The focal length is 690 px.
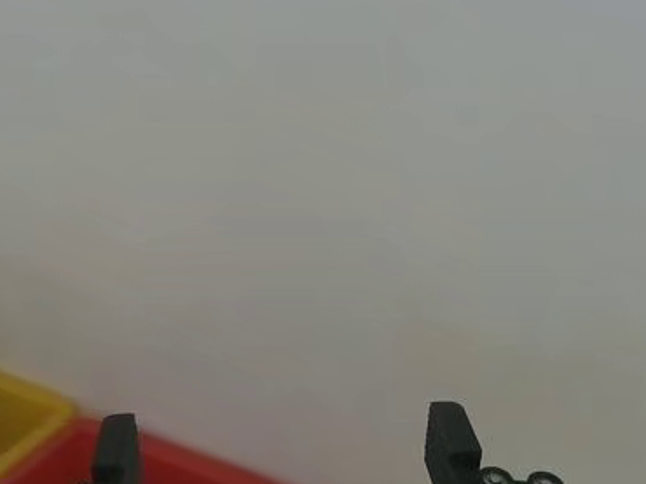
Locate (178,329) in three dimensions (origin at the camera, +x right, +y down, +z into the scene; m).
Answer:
(-0.084, 0.051, 0.393)

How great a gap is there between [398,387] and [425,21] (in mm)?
174

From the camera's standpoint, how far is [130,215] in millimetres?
379

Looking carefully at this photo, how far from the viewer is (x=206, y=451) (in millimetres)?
415

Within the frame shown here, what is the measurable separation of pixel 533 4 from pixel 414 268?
12.0 centimetres

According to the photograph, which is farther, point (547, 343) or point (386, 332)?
point (386, 332)

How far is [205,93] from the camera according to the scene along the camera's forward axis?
0.332 meters

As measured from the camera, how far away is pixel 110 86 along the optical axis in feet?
1.158

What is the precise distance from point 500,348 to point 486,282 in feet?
0.109

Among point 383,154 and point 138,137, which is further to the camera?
point 138,137

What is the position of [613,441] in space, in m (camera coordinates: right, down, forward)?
(0.130, 0.090, 0.315)

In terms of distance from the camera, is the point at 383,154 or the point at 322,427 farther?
the point at 322,427

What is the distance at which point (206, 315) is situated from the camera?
1.251 ft

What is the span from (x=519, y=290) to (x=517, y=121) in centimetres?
7.4

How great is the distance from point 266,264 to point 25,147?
0.165 m

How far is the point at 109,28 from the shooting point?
340mm

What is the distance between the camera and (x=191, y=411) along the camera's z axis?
0.411m

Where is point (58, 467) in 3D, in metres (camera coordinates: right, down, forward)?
(-0.163, 0.139, 0.403)

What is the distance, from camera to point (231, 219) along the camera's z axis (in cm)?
35.3

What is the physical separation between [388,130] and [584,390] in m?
0.145

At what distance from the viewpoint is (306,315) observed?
13.99 inches

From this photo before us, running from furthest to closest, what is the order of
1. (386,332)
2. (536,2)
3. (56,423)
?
(56,423) > (386,332) > (536,2)

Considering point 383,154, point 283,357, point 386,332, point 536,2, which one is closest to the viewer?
point 536,2
